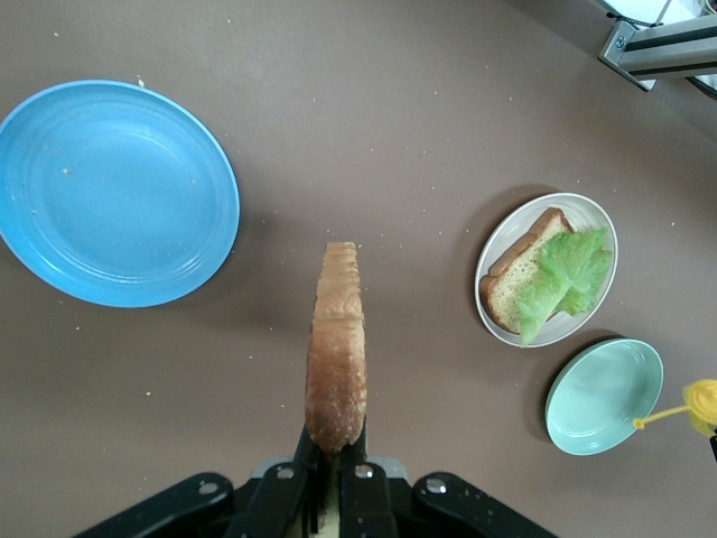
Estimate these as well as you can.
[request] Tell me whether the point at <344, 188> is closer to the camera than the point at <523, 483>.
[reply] Yes
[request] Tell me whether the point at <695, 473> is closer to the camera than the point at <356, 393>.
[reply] No
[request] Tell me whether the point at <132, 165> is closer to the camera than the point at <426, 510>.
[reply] No
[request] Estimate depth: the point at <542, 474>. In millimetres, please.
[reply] 682 mm
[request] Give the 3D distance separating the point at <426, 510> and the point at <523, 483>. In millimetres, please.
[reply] 679 mm
